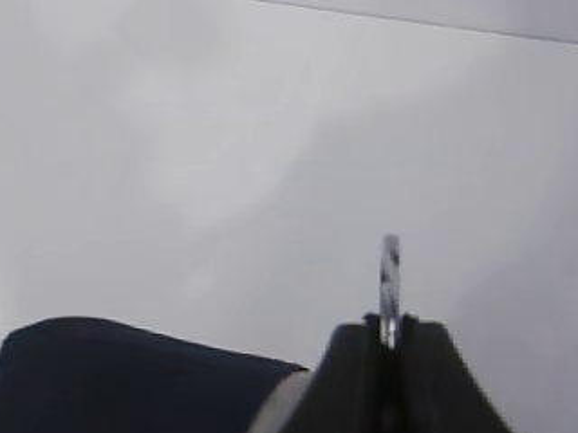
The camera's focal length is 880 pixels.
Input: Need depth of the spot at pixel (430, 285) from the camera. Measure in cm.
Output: Measured from the camera, the spot at pixel (430, 285) is 39.9cm away.
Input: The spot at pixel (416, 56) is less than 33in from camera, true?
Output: yes
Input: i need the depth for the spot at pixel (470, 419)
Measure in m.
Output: From where the picture was taken, the spot at pixel (470, 419) is about 0.090m away.
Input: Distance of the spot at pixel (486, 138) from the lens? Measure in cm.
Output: Along the camera's viewing axis, the spot at pixel (486, 138) is 43.1cm out.
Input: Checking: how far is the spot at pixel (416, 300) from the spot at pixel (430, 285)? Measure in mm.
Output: Straight-line distance, the spot at pixel (416, 300) to the spot at pixel (430, 285): 10mm.
